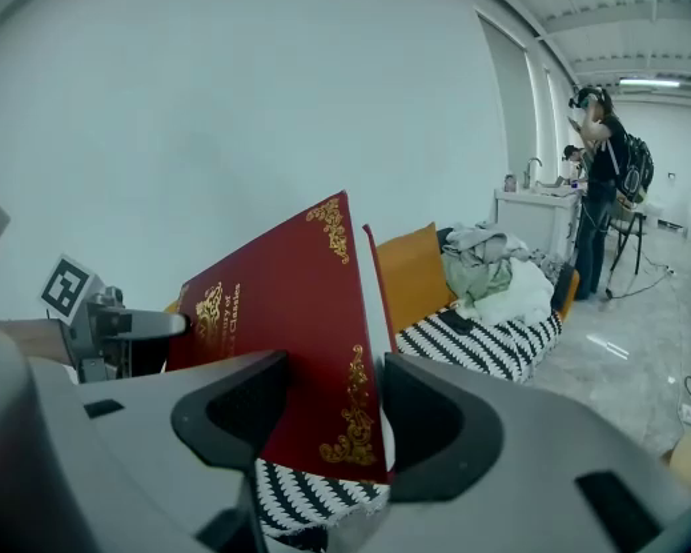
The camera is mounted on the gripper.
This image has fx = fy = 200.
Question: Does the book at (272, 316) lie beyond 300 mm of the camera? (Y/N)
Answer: N.

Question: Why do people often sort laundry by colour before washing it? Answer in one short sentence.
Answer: Sorting helps keep dye from dark clothes from staining lighter ones.

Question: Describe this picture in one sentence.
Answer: Gripper jaws hold a dark red book with gold decoration in a white room, with a pile of clothes on a black-and-white patterned surface and people standing near a sink in the background.

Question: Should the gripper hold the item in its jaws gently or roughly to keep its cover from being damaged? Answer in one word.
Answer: Gently

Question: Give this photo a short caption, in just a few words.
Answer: Gripper holding an ornate red book

